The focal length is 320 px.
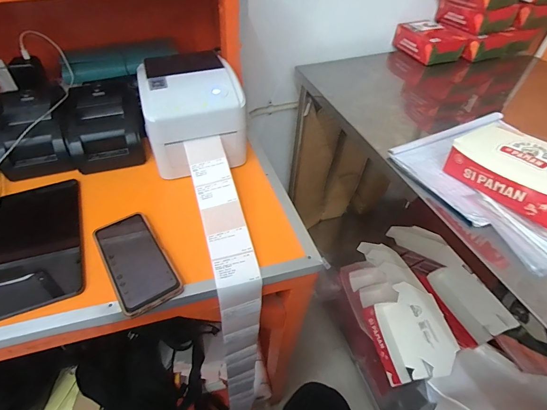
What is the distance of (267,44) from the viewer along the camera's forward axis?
95.7 centimetres

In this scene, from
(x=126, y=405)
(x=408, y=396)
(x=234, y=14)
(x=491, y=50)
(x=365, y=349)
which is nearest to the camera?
(x=234, y=14)

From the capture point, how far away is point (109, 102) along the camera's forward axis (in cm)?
58.9

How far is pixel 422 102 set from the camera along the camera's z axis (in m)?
1.088

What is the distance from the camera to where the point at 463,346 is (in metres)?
1.061

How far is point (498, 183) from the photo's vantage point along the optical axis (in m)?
0.544

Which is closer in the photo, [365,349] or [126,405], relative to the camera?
[126,405]

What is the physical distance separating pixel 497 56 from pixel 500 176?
67.8cm

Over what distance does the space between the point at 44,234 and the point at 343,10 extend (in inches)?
41.37

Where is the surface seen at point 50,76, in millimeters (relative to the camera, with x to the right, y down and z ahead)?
(-529, -304, 703)

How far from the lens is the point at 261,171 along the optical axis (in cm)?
59.9

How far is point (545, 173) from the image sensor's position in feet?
1.678

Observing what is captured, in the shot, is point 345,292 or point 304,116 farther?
point 345,292

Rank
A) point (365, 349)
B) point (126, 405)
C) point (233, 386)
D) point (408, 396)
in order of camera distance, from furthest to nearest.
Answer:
point (408, 396), point (365, 349), point (126, 405), point (233, 386)

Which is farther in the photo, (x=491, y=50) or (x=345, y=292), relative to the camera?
(x=345, y=292)

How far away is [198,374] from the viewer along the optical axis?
0.868 metres

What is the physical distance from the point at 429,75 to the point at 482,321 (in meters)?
0.808

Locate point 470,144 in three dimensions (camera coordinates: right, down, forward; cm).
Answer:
(32.3, -10.1, 56.7)

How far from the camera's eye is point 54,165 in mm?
573

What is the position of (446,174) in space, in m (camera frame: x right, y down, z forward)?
(0.309, -0.056, 0.614)

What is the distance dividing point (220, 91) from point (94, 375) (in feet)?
2.654

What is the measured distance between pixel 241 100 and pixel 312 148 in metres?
0.625

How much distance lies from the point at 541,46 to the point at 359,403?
1.282 meters
